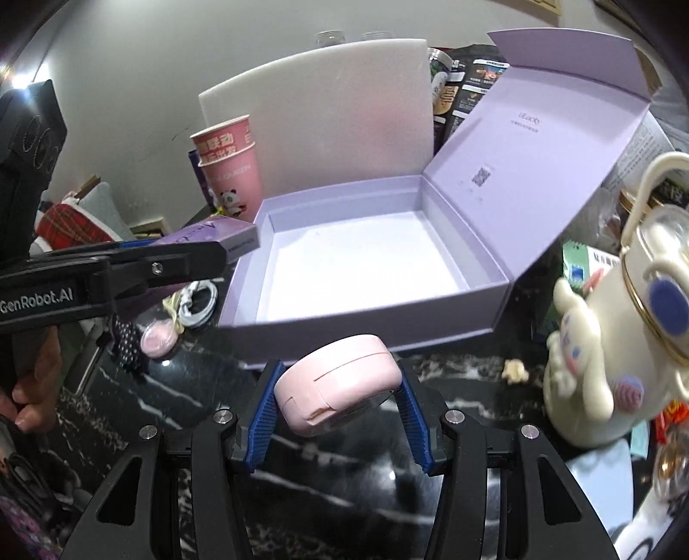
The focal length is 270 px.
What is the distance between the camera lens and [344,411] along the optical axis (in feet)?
0.264

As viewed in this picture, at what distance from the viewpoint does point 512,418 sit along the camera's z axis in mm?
150

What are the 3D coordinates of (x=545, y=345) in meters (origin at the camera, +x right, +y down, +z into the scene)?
(0.184, 0.045, 0.182)

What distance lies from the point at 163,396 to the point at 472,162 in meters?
0.399

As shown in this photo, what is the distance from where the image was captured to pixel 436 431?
6.7 cm

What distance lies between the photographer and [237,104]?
29.4cm

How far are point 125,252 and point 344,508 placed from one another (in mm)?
184

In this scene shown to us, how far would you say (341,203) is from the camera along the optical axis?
347 mm

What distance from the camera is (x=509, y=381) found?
16.6cm

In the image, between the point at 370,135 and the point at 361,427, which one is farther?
the point at 370,135

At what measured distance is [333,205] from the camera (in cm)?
35.0

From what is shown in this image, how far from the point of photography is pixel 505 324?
208 mm

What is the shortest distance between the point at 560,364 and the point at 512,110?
25.6 cm

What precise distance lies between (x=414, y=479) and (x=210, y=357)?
20.9cm

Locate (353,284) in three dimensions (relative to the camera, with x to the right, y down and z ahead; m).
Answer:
(0.014, -0.010, 0.271)

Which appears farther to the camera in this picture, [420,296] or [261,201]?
[261,201]

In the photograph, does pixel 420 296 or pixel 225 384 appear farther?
pixel 420 296

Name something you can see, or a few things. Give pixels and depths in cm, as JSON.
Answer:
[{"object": "round pink compact", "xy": [340, 384], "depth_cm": 7.9}]
